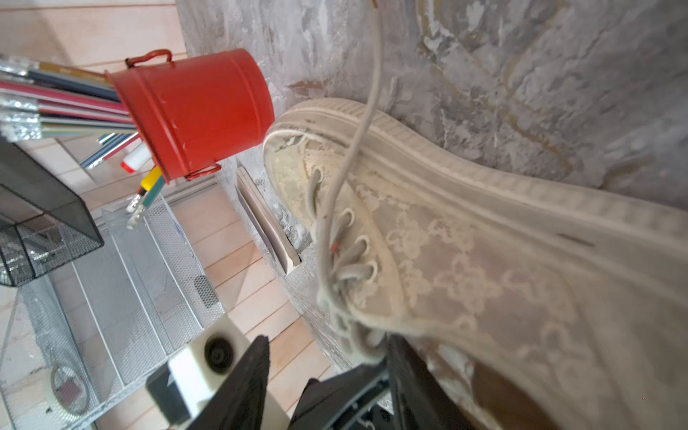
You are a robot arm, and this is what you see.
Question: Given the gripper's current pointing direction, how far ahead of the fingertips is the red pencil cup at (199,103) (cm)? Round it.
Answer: 16 centimetres

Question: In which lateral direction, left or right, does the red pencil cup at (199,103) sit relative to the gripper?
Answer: left

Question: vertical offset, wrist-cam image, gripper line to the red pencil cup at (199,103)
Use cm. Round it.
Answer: 7 centimetres up

